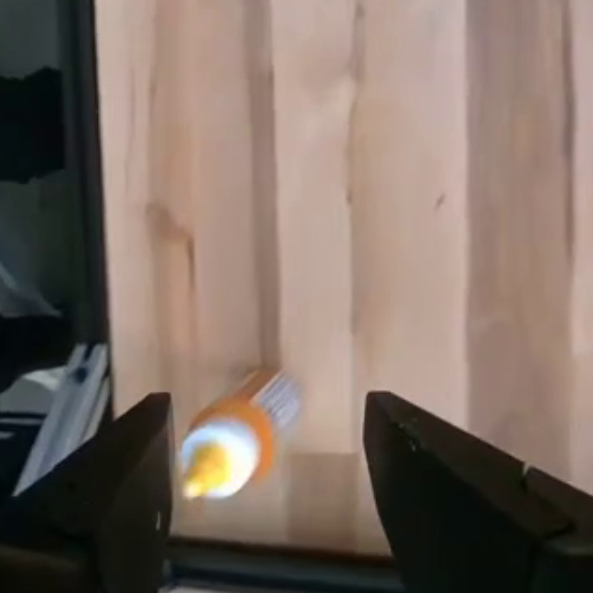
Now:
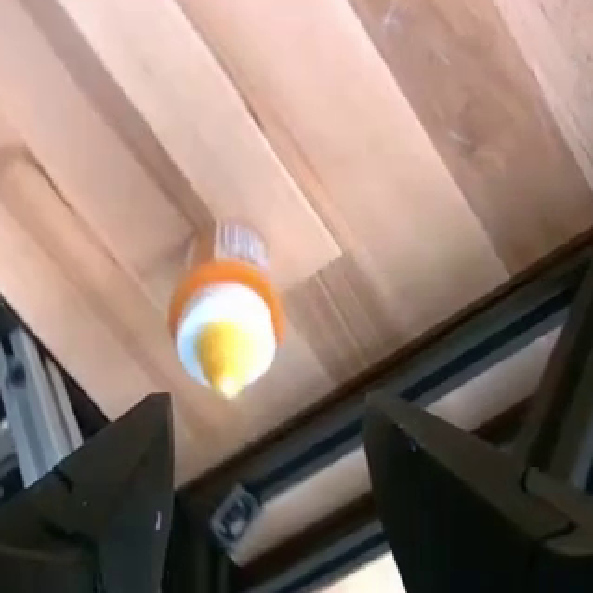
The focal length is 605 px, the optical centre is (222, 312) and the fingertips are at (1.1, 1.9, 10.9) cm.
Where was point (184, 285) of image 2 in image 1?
[220, 403]
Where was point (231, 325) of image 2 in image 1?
[227, 454]
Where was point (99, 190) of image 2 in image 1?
[218, 295]
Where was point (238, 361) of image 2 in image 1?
[212, 479]
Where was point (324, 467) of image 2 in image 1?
out of view
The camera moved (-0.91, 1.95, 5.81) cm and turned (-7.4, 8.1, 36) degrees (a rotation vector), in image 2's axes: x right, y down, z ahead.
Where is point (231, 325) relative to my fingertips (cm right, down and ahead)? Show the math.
Match in image 1: (227, 454)
Lens distortion: small
Corrected for the turn = (227, 454) rotated by (7.4, -8.1, -36) degrees = (205, 375)
Shift in y = 375 - 325 = 50 px
Pixels from centre = 375 - 312 = 63 px
Depth = (focal length × move down - pixels from centre × move ahead) / shift = (605 × 1.95 - 63 × 5.81) / 50 = (1179.75 - 366.03) / 50 = 813.72 / 50 = 16.3 cm
Right of the camera = (x - centre x) × depth / focal length = (231 - 222) × 16.3 / 605 = 0.2 cm
Down from the camera = (y - centre y) × depth / focal length = (325 - 312) × 16.3 / 605 = 0.4 cm
From the fingertips = (right, down, depth) - fingertips = (0.2, 0.4, 16.3) - (1.1, 1.9, 10.9) = (-0.9, -1.5, 5.4) cm
Between the fingers? no
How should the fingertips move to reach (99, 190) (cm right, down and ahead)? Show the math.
Match in image 1: (218, 295)
Lens distortion: small
Corrected for the turn = (218, 295) rotated by (7.4, -8.1, -36) degrees = (103, 253)
Shift in y = 253 - 190 = 63 px
Pixels from centre = 253 - 312 = -59 px
Depth = (focal length × move down - pixels from centre × move ahead) / shift = (605 × 1.95 - (-59) × 5.81) / 63 = (1179.75 - (-342.79)) / 63 = 1522.54 / 63 = 24.2 cm
Right of the camera = (x - centre x) × depth / focal length = (99 - 222) × 24.2 / 605 = -4.9 cm
Down from the camera = (y - centre y) × depth / focal length = (190 - 312) × 24.2 / 605 = -4.9 cm
From the fingertips = (right, down, depth) - fingertips = (-4.9, -4.9, 24.2) - (1.1, 1.9, 10.9) = (-6.0, -6.8, 13.3) cm
Between the fingers? no
